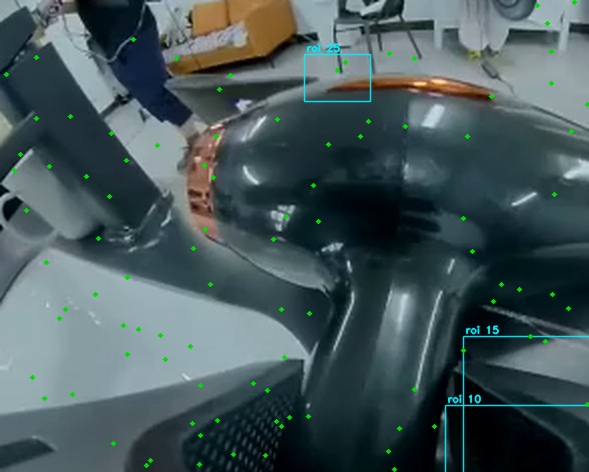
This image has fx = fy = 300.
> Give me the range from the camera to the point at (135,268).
Approx. 0.8 feet.
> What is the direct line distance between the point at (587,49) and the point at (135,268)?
Approx. 9.0 feet.
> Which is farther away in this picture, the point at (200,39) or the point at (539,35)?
The point at (200,39).
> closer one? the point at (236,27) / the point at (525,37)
The point at (525,37).
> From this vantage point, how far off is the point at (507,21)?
Approx. 4.2 feet.
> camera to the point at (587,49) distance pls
Approx. 4.2 feet.
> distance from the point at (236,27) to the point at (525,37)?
Approx. 8.0 feet.
